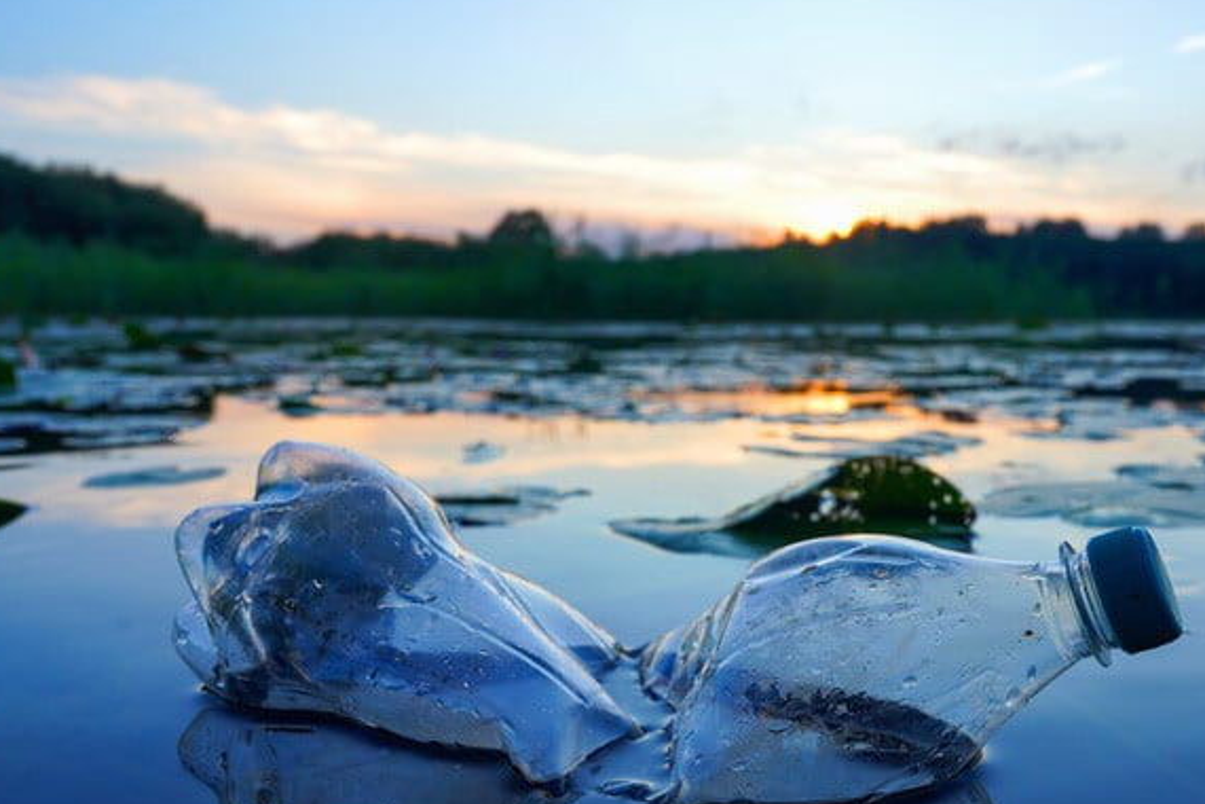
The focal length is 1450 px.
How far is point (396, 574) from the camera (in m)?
0.409
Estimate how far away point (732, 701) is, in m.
0.360
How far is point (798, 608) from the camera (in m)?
0.379
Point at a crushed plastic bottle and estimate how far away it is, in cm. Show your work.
Pixel: (683, 697)
Edge pixels: (184, 612), (1174, 637)
Size in the image = √((1174 - 184)² + (637 - 612)²) = 990 px
Real size ≈ 25.9 cm
Depth = focal length · real size / size in the image = 1450 · 25.9 / 990 = 37.9 cm
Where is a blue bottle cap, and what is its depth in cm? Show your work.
Pixel: (1134, 589)
Edge pixels: (1113, 532), (1155, 646)
Size in the image = √((1155 - 1113)² + (646 - 532)²) = 121 px
Real size ≈ 2.8 cm
Depth = focal length · real size / size in the image = 1450 · 2.8 / 121 = 33.6 cm
